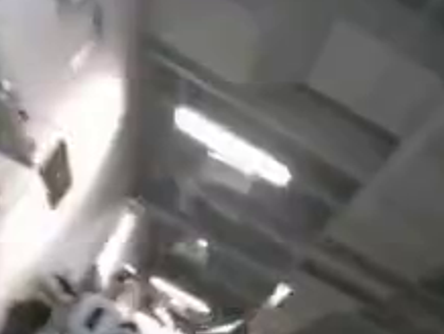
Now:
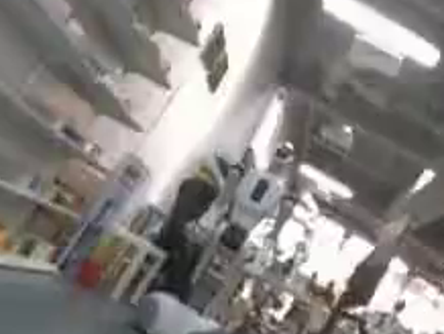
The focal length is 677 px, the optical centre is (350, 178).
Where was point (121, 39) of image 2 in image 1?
out of view
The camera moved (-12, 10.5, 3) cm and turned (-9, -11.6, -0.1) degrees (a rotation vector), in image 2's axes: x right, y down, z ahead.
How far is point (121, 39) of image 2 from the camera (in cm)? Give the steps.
In image 1: out of view, so can't triangulate
Depth ≈ 372.3 cm
